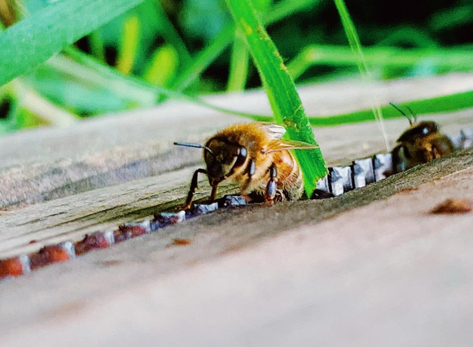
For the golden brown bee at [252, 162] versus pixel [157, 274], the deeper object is the golden brown bee at [252, 162].
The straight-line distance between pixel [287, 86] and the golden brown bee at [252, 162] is 0.4 inches.
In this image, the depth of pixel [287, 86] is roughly 2.2 inches.
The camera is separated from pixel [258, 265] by 1.6 inches.
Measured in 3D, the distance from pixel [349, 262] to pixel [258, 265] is 0.2 inches.
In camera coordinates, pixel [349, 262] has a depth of 1.6 inches.
